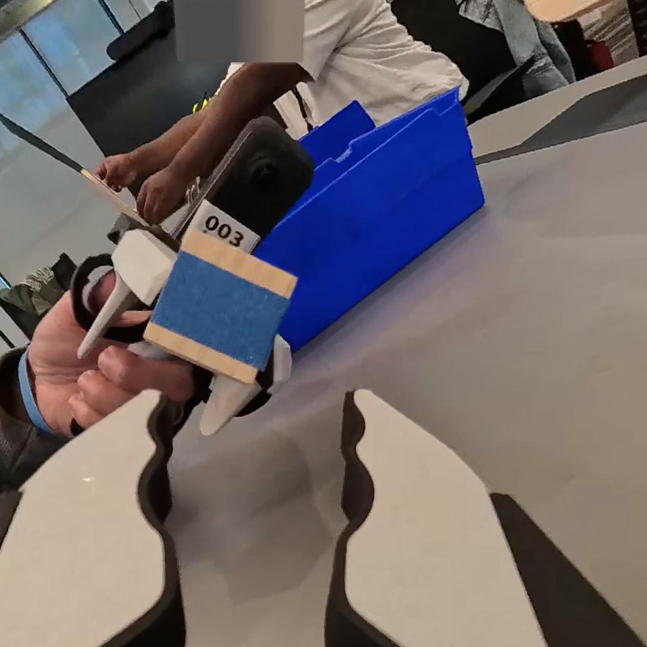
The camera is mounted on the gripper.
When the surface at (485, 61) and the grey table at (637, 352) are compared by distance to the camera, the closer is the grey table at (637, 352).
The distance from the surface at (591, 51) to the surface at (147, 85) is 2.70 m.
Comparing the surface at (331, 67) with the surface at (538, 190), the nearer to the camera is the surface at (538, 190).
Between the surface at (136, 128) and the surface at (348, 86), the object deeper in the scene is the surface at (136, 128).
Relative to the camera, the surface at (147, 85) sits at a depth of 3.87 m.
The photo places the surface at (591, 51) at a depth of 3.19 m.
